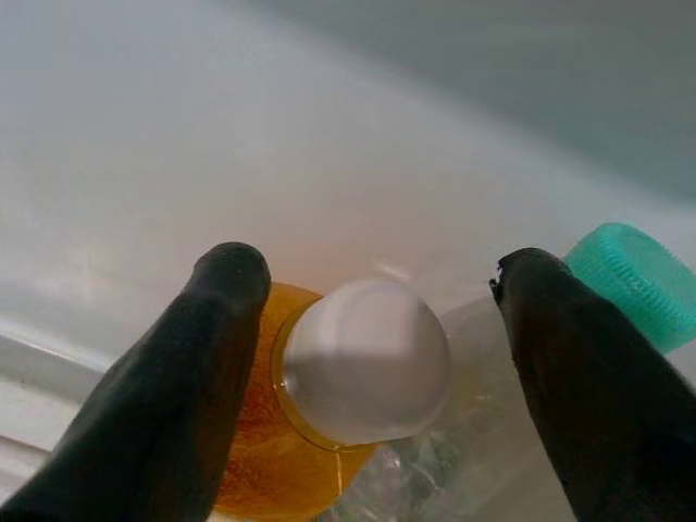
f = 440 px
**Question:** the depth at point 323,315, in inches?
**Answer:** 3.4 inches

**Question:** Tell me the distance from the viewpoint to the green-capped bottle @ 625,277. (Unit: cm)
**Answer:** 9.1 centimeters

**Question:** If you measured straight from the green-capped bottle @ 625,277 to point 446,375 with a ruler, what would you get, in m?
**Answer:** 0.043 meters

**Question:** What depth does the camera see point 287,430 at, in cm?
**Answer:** 10.0 centimeters

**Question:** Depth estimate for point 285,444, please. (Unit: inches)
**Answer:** 3.9 inches

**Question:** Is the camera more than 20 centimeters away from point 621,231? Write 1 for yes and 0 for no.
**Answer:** 0

